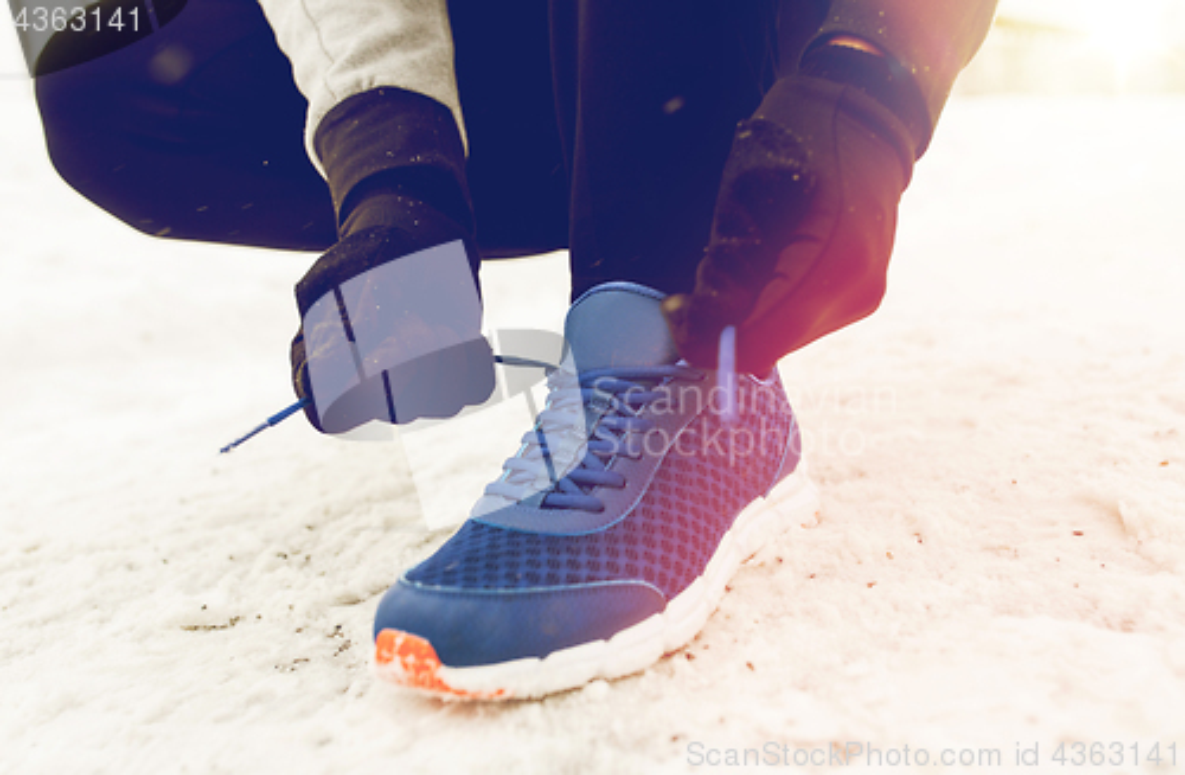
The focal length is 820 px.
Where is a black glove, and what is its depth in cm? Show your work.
Location: (392, 273)
Opposite edges: (387, 420), (399, 91)
Size in the image = √((399 - 387)² + (420 - 91)²) = 329 px
Real size ≈ 17.6 cm
Distance from the camera = focal length · real size / size in the image = 820 · 17.6 / 329 = 43.9 cm
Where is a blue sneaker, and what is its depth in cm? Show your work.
Location: (603, 520)
Opposite edges: (427, 690), (773, 373)
Size in the image = √((773 - 427)² + (690 - 373)²) = 469 px
Real size ≈ 24.4 cm
Distance from the camera = focal length · real size / size in the image = 820 · 24.4 / 469 = 42.7 cm
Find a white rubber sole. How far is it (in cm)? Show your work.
Location: (626, 643)
Opposite edges: (380, 676), (816, 520)
Size in the image = √((816 - 380)² + (676 - 520)²) = 463 px
Real size ≈ 21.9 cm
Distance from the camera = focal length · real size / size in the image = 820 · 21.9 / 463 = 38.8 cm
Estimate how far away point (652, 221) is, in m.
0.470
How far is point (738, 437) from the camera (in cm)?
48.3
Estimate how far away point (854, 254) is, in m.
0.355
